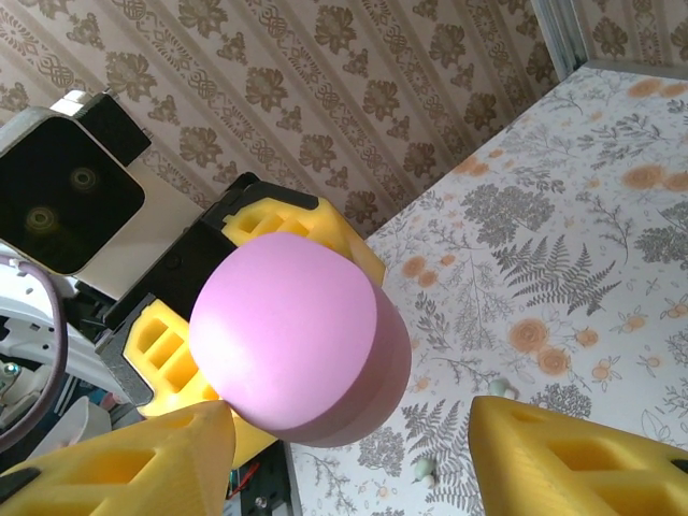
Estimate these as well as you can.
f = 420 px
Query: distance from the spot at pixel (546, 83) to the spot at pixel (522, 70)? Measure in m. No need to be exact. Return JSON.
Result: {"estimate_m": 0.06}
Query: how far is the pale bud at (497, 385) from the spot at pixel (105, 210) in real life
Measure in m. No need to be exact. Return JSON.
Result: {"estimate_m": 0.40}
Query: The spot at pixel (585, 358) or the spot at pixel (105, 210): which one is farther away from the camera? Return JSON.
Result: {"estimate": "spot at pixel (585, 358)"}
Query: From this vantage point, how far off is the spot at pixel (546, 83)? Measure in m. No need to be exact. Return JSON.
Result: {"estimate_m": 0.78}
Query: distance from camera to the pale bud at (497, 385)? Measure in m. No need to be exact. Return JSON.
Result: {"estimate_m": 0.43}
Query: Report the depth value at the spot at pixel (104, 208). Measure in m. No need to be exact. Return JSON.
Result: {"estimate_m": 0.14}
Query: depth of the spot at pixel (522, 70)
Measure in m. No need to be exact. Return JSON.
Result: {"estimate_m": 0.76}
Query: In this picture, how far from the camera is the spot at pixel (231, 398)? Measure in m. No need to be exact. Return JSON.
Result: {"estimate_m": 0.09}
